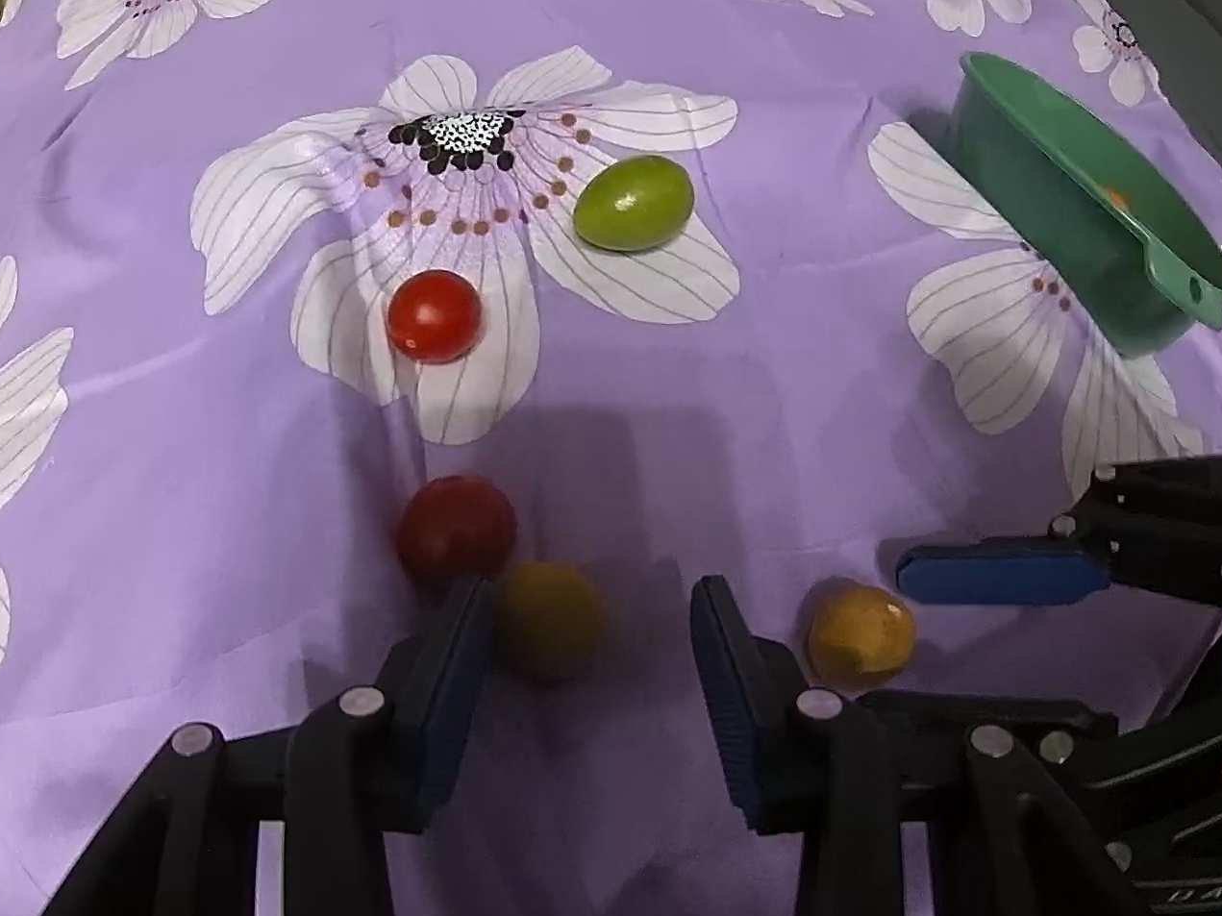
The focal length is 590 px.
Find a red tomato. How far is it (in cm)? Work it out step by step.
Pixel: (436, 310)
Edges: (386, 317), (481, 317)
Size in pixels = 481 - 386 = 95 px
True size ~ 2.8 cm
Distance from the camera = focal length * true size / size in pixels = 590 * 2.8 / 95 = 17.4 cm
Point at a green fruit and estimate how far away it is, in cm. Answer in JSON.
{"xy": [635, 207], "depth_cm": 19.4}
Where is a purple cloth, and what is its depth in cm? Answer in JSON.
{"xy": [180, 467], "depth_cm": 14.5}
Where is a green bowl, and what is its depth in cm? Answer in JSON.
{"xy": [1061, 176], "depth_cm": 17.5}
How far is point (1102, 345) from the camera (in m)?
0.177
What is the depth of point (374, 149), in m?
0.186
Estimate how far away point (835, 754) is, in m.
0.066
